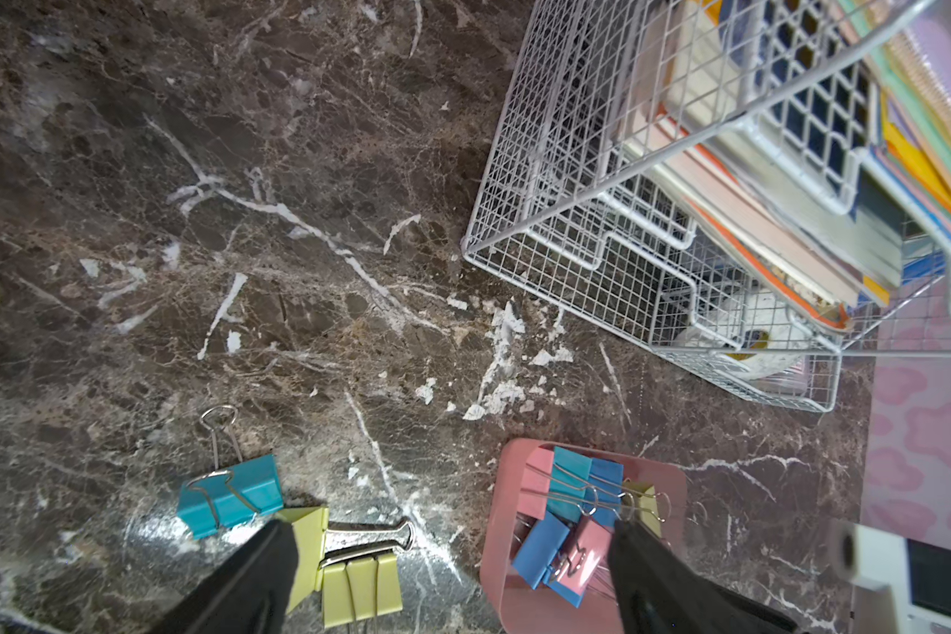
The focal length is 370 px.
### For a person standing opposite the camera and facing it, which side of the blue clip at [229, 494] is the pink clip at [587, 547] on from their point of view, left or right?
Left.

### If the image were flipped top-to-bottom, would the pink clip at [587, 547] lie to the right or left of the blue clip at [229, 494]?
Right.

